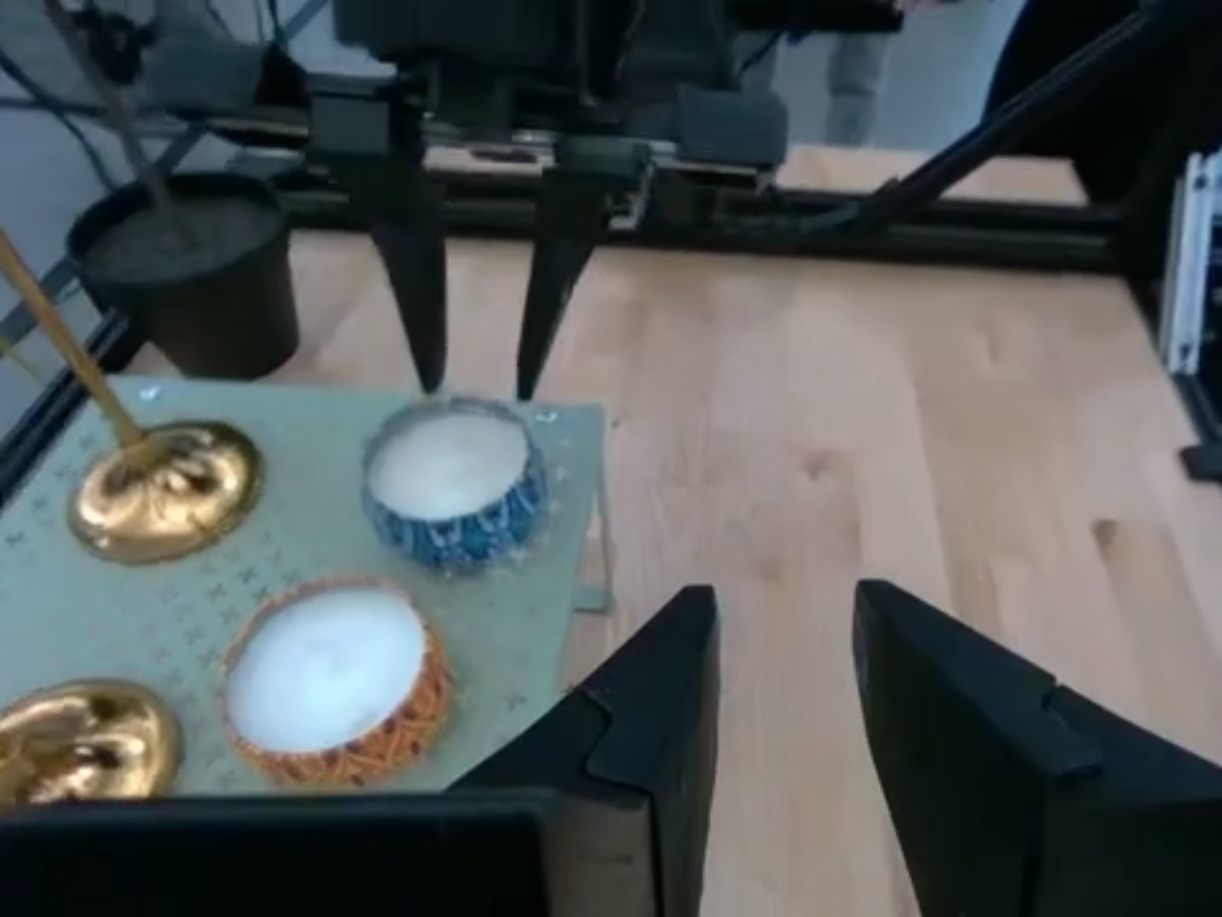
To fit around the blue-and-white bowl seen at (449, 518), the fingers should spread 6 centimeters.
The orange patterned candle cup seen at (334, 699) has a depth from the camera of 23 centimeters.
